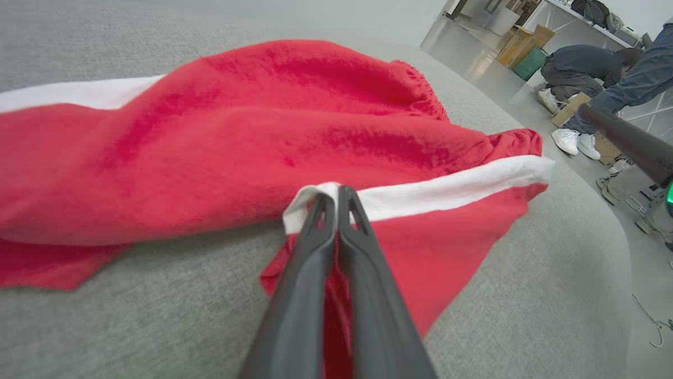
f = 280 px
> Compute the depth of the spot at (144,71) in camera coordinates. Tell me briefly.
15.0 cm, roughly.
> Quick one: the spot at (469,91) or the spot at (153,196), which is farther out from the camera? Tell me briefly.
The spot at (469,91) sits farther back.
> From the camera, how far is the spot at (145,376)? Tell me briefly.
It's 7.6 cm away.
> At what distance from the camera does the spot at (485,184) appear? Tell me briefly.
I'd estimate 18.3 cm.
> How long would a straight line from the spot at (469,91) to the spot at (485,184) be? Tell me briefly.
Roughly 33.0 cm in a straight line.
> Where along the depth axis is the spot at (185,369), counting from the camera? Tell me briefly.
It's about 8.1 cm away.
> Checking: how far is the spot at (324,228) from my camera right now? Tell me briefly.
Looks like 8.3 cm.
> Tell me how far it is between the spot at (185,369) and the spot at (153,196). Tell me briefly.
approx 5.3 cm
